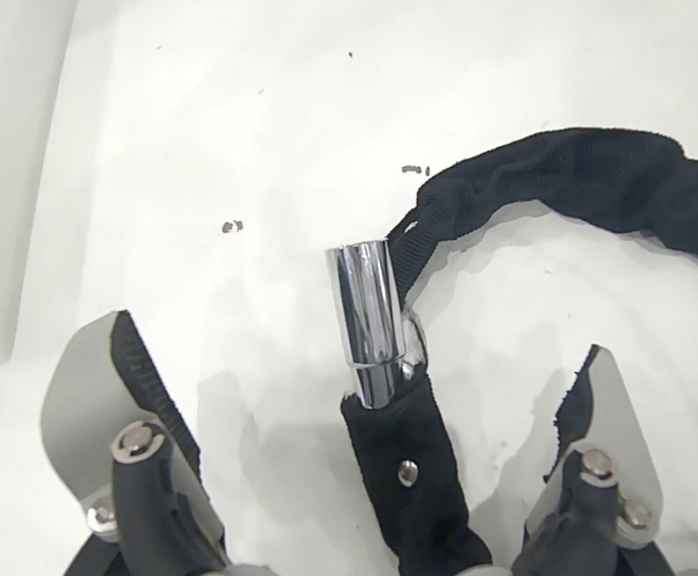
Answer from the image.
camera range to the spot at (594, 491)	7.3cm
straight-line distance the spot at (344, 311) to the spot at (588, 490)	7.1cm
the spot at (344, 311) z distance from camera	11.6cm
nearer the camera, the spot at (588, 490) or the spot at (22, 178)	the spot at (588, 490)
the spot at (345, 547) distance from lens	12.5cm
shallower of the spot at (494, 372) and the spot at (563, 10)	the spot at (494, 372)
